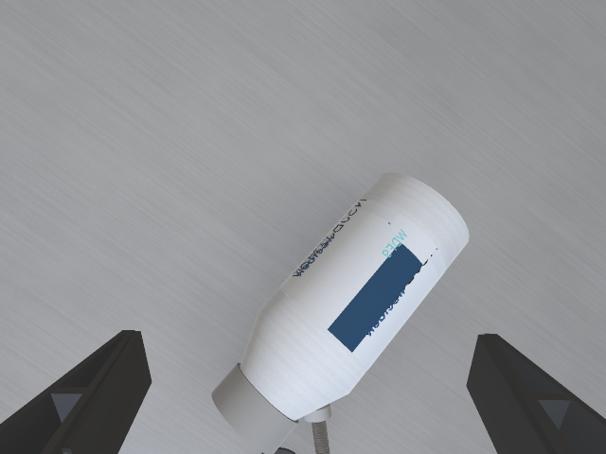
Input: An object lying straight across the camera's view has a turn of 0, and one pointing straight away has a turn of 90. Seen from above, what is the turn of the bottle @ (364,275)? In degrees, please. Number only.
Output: 48
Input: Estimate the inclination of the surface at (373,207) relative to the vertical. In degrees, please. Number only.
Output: 37
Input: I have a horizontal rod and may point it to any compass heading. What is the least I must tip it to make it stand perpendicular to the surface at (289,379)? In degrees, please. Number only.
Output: 66
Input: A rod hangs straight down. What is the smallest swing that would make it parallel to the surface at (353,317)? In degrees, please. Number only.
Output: 90
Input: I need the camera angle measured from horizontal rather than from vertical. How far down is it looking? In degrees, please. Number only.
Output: 77
